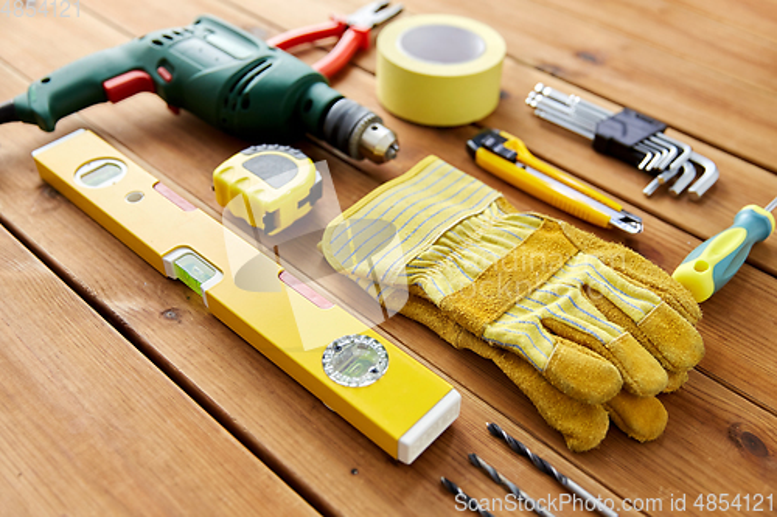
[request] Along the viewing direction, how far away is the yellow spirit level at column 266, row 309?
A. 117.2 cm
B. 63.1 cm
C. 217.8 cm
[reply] B
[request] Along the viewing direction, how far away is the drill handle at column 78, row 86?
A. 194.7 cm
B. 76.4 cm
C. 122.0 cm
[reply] B
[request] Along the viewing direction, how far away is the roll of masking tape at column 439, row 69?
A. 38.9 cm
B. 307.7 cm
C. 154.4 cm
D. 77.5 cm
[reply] D
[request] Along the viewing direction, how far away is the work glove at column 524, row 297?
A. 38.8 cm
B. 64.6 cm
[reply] B
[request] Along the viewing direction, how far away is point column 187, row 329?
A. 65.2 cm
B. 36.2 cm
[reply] A
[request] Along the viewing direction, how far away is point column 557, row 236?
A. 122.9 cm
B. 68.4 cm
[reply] B
